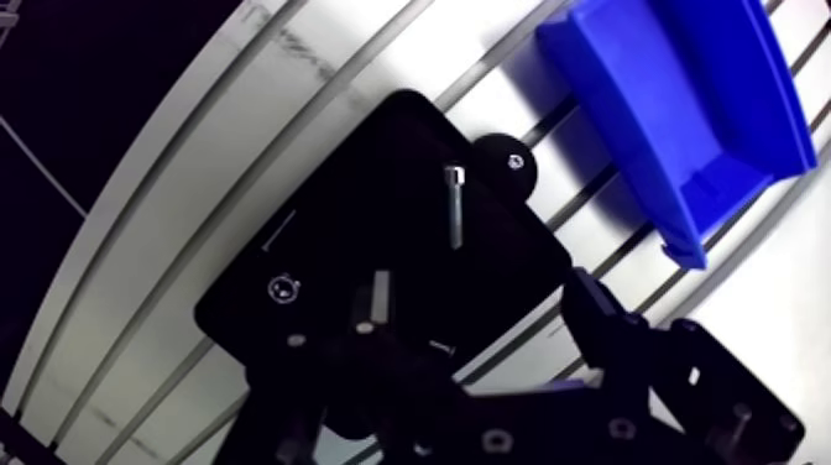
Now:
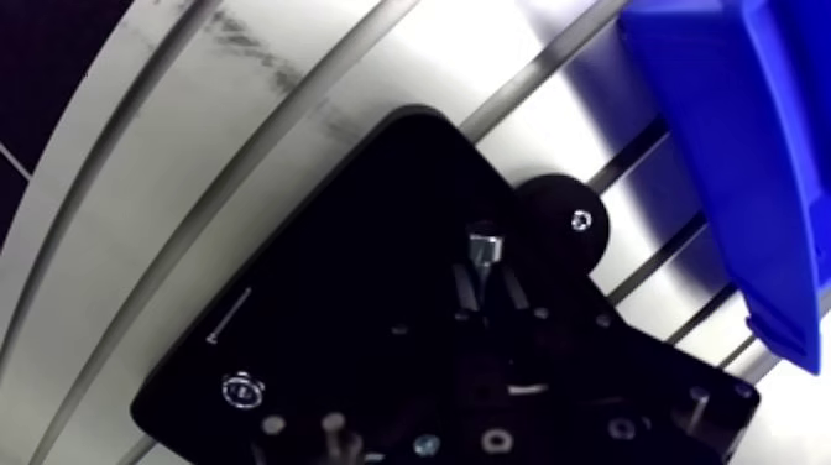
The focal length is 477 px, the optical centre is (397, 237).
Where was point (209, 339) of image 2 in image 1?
[263, 247]
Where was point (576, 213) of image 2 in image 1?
[512, 156]
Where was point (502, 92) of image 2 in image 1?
[460, 80]
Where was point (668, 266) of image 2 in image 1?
[591, 204]
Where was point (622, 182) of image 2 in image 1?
[547, 140]
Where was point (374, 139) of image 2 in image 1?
[379, 107]
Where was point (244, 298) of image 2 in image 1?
[290, 217]
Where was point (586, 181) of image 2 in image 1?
[520, 138]
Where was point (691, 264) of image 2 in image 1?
[610, 204]
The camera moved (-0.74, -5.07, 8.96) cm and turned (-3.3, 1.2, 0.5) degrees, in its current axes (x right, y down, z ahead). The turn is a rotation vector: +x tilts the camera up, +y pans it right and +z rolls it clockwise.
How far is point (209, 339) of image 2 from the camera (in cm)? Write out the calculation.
Match in image 1: (263, 247)
Lens distortion: too large to triangulate
Depth by eye ≈ 18.1 cm
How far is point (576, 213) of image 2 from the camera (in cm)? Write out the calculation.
Match in image 1: (512, 156)
Lens distortion: too large to triangulate
Depth by eye ≈ 16.4 cm
